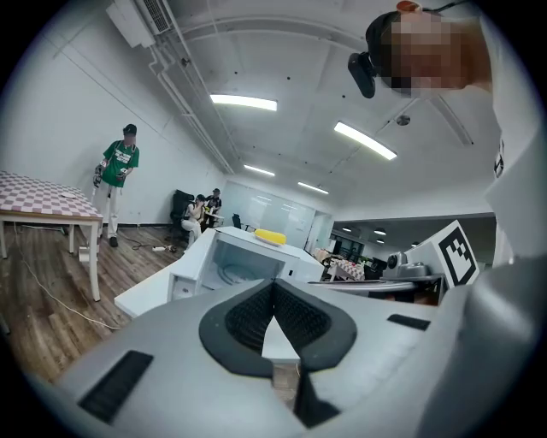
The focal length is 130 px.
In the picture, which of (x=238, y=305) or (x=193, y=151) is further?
(x=193, y=151)

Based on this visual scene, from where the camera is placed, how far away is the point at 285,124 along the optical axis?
3081 mm

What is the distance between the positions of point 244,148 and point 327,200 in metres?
4.13

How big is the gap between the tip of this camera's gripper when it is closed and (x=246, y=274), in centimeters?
59.9

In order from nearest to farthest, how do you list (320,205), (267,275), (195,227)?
(267,275), (195,227), (320,205)

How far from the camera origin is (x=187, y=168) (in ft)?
10.83

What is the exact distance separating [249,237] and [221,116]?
4.53 m

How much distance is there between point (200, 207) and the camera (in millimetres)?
2562

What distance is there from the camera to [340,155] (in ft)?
11.46

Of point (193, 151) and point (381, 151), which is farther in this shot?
point (193, 151)

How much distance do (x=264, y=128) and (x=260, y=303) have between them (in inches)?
172.79

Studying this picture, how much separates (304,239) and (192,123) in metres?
5.30

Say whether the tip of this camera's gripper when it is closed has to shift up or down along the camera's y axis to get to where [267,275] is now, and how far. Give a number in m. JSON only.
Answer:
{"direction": "down", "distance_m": 0.276}

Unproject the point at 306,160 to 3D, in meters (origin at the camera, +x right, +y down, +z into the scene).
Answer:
(1.267, -2.079, 4.537)

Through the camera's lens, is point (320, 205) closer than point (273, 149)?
No

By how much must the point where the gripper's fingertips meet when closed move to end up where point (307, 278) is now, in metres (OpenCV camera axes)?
(0.118, 0.175, 0.323)

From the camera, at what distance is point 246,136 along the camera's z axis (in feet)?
13.73

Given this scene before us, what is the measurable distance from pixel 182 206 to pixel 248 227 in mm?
2697

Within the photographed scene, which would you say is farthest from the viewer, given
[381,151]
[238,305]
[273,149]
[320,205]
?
[320,205]

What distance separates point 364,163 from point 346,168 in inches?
28.41

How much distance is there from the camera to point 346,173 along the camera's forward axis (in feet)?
13.98

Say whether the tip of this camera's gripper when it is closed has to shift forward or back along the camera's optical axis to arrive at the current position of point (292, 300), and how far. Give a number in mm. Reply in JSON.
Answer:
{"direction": "back", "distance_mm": 31}

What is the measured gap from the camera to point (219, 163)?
4.97 metres

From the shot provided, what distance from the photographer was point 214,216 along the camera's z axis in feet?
12.33

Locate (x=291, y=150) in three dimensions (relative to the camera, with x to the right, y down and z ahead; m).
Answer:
(0.649, -2.317, 4.239)

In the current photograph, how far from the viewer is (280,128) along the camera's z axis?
331.2 cm

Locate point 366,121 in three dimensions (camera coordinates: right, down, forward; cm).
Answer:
(194.8, -197.4, 197.0)
